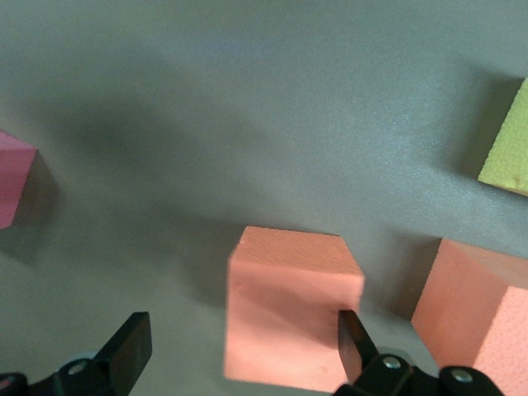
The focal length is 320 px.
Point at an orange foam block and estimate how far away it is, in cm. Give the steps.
Position in the image: (292, 278)
Edge pixels: (227, 300), (337, 314)
Apparent size = √((337 - 227)² + (314 - 300)²) = 111 px
Physical size ≈ 4.8 cm
Distance = focal length × physical size / apparent size = 320 × 4.8 / 111 = 13.8 cm
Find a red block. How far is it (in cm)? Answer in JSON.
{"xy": [17, 154], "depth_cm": 19.2}
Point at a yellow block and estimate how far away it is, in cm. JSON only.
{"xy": [505, 171], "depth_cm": 16.0}
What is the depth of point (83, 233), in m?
0.210
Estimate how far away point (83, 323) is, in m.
0.222
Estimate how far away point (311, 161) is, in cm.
18.8
